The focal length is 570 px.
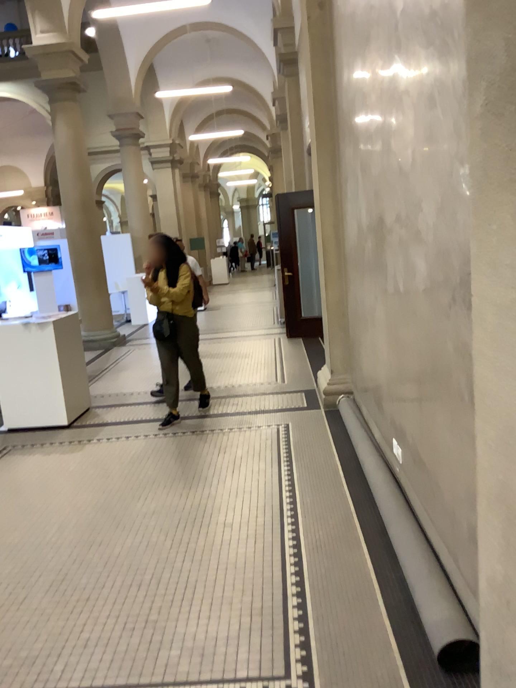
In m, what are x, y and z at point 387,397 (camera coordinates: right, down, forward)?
(0.77, 0.34, 3.43)

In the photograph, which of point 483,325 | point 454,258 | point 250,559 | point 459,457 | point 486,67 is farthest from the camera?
point 250,559

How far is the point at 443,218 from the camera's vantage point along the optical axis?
197 centimetres

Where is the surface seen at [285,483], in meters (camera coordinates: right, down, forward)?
(0.16, 0.90, 3.61)

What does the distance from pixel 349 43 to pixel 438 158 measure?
1.96 m

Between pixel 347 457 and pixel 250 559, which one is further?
pixel 347 457

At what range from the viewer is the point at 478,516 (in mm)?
1316

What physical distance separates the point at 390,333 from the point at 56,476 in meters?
2.60

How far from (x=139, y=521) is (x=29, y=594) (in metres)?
0.74

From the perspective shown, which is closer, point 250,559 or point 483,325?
point 483,325

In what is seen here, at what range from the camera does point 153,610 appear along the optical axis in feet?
8.11

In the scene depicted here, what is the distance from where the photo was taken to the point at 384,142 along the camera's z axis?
2.83 meters

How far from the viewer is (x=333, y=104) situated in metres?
4.19

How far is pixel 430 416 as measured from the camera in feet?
7.90

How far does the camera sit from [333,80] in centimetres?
411

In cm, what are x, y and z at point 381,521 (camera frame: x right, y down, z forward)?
(63, 93, 294)

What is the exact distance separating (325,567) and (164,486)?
142 cm

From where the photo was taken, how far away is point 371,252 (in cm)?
360

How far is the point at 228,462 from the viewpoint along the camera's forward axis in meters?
4.04

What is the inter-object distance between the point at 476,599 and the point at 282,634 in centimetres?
76

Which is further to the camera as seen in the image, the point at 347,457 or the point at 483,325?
the point at 347,457

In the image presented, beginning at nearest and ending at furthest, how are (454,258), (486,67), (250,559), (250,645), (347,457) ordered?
(486,67)
(454,258)
(250,645)
(250,559)
(347,457)

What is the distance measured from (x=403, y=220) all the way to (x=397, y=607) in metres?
1.66
